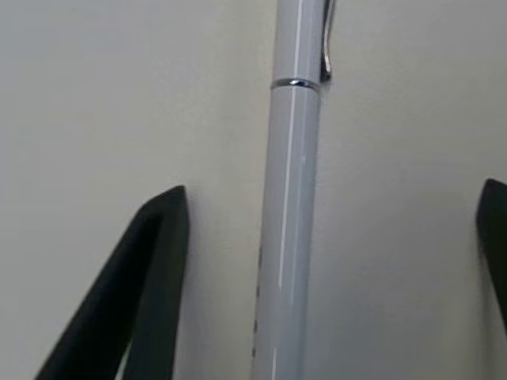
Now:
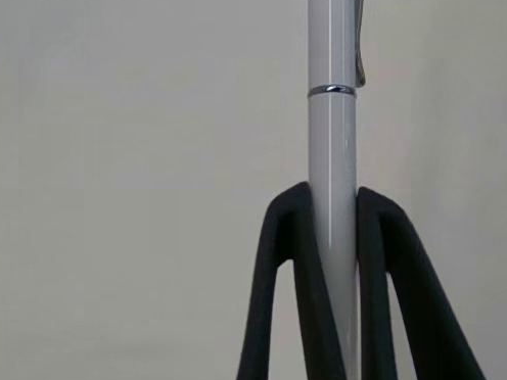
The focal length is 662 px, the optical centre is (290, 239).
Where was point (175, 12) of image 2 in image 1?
out of view
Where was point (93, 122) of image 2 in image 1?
out of view
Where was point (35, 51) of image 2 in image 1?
out of view
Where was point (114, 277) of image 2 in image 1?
out of view
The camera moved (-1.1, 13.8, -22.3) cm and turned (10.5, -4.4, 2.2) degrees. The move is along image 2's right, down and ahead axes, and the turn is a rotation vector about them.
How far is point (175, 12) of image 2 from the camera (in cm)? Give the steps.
In image 1: out of view, so can't triangulate
Depth ≈ 33.6 cm
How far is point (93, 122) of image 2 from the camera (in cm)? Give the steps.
In image 1: out of view, so can't triangulate
Depth ≈ 32.4 cm
